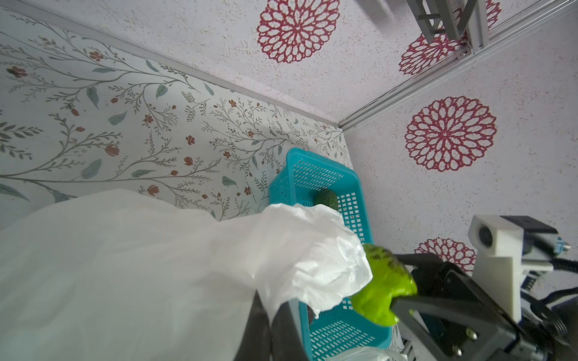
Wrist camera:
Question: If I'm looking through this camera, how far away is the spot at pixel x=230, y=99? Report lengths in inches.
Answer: about 17.7 inches

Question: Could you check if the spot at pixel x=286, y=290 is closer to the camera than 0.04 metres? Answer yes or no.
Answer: no

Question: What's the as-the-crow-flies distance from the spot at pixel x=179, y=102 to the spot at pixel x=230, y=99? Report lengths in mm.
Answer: about 115 millimetres

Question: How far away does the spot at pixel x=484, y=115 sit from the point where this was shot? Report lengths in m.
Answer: about 0.551 metres

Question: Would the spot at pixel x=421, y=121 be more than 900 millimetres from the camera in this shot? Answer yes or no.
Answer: no

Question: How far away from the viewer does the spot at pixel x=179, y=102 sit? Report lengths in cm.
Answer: about 37.0 centimetres

